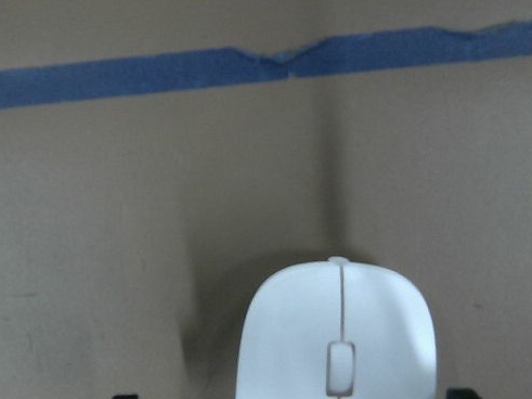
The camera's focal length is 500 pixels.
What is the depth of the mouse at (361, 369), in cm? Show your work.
True size: about 6.1 cm
Endpoints: (237, 369), (435, 369)
Size in pixels = 435 - 237 = 198 px
Distance = focal length * true size / size in pixels = 500 * 6.1 / 198 = 15.4 cm
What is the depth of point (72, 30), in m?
0.134
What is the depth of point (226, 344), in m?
0.162
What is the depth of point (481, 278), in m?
0.158
